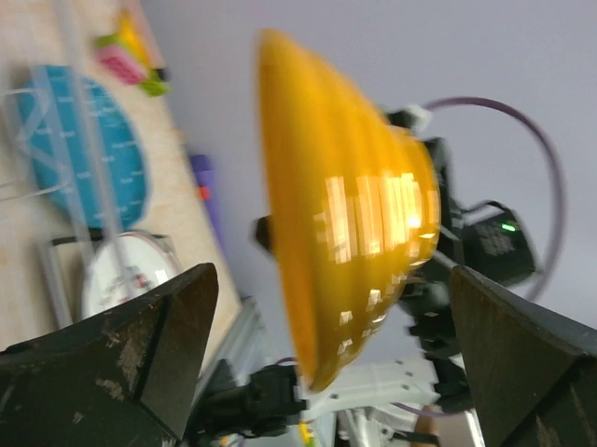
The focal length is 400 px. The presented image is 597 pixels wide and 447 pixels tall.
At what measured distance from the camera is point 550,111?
2.327ft

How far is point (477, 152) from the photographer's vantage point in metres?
0.751

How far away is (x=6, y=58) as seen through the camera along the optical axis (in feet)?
1.394

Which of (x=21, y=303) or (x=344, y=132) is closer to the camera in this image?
(x=344, y=132)

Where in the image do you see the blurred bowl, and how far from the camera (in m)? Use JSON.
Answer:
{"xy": [340, 214], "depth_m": 0.098}

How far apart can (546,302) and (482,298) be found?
86.2cm

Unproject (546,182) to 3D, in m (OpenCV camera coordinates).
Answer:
(0.483, -0.079, 0.746)

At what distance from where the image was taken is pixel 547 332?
0.080 meters

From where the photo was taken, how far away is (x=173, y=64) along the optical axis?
2.591ft

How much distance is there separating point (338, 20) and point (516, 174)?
17.56 inches

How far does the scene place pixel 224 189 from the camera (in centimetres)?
84.8

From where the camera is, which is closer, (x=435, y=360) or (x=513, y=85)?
(x=435, y=360)

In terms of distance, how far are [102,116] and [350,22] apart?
0.454 metres

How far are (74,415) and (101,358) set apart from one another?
0.034 feet

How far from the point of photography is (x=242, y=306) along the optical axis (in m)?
0.848

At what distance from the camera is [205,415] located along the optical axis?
22.85 inches

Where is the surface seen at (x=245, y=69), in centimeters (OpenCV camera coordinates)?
(-9.9, -29.3, 77.3)

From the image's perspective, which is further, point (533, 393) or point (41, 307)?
point (41, 307)
